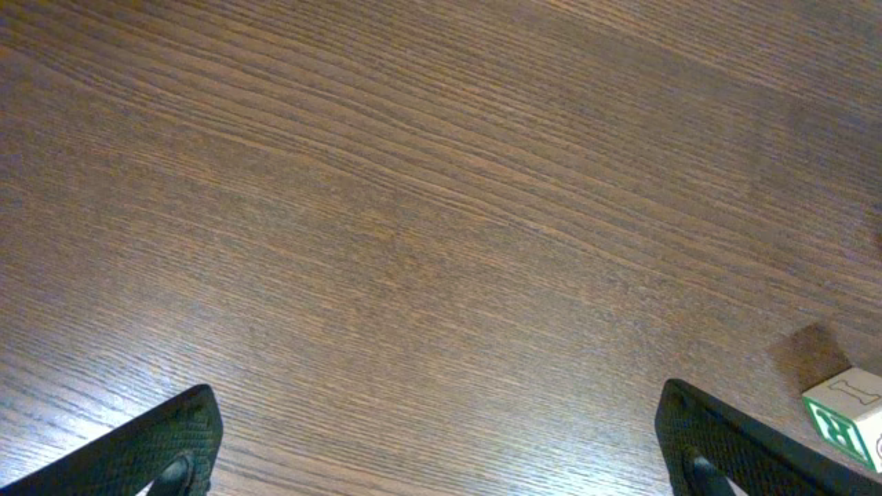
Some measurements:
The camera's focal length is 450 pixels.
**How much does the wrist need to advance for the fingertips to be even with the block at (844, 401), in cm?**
Around 8.9 cm

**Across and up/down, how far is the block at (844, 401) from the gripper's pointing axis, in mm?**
193 mm right, then 87 mm down

